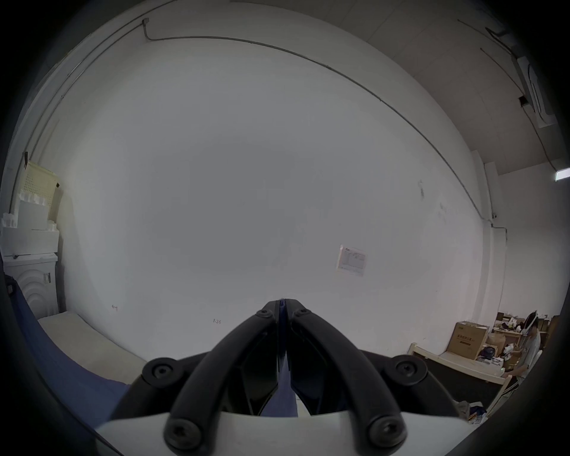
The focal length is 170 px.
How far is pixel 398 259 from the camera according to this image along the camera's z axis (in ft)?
3.583

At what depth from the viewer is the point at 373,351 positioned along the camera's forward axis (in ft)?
3.161

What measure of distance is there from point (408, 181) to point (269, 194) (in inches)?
49.20

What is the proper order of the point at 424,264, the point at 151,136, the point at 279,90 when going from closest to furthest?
the point at 151,136 → the point at 279,90 → the point at 424,264

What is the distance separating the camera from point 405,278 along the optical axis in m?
1.109

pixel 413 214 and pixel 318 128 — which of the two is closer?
pixel 318 128

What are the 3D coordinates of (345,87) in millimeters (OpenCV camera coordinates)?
(550, -1288, 1128)

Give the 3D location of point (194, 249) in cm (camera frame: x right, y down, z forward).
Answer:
(-44.5, 10.3, 75.0)

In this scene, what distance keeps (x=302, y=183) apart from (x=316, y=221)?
22.8 centimetres

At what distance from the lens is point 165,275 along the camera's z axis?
27.28 inches

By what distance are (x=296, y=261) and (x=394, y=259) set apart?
793 mm

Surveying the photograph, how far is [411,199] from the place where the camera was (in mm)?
1201

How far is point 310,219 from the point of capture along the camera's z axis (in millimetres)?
923

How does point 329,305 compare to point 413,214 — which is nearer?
point 329,305

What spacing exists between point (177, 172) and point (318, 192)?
2.597ft

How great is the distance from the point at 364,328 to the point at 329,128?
1.414 m

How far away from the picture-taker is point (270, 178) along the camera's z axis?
882 millimetres

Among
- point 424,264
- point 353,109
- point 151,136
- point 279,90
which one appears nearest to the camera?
point 151,136

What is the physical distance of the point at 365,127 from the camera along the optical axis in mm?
1124

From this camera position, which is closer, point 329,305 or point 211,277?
point 211,277

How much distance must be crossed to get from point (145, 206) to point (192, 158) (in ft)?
1.193

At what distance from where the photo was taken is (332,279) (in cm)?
92.9

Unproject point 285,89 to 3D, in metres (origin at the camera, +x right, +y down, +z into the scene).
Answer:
(0.003, -1.012, 0.957)
